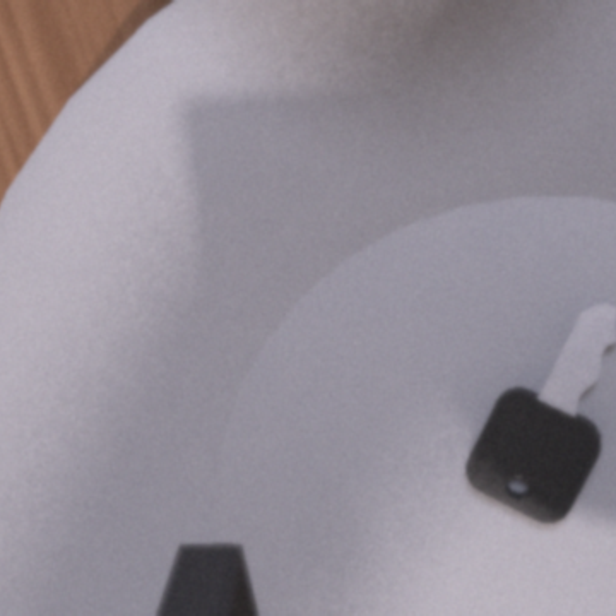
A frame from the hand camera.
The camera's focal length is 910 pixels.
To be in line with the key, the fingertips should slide 0.8 cm to the right.
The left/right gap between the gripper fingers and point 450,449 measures 0.7 cm to the left.
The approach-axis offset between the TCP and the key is 4.0 cm.
